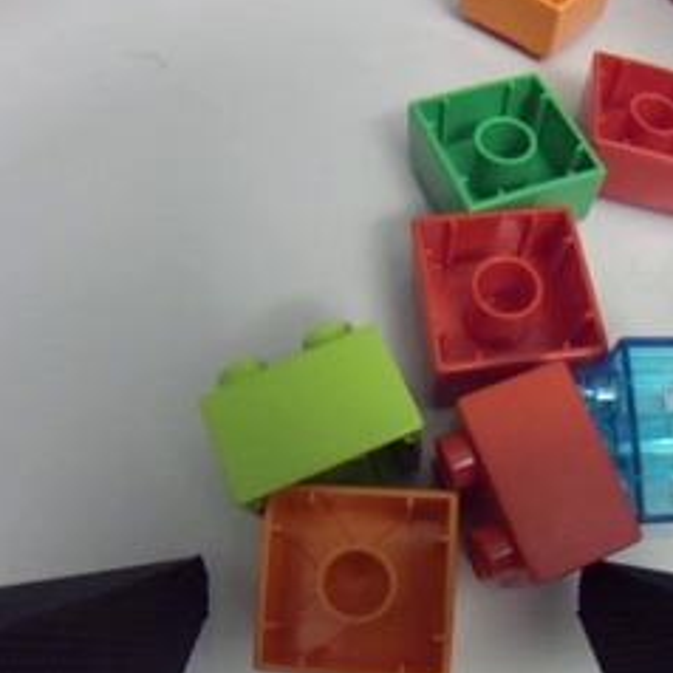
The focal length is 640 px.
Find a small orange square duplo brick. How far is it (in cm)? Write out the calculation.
Position in the image: (354, 572)
Edge pixels: (262, 577), (451, 588)
Size in pixels = sqrt((451 - 262)^2 + (588 - 577)^2) = 189 px
Physical size ≈ 3.0 cm
Distance from the camera = focal length * physical size / size in pixels = 640 * 3.0 / 189 = 10.2 cm
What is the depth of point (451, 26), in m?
0.16
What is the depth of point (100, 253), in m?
0.14
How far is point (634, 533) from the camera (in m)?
0.09
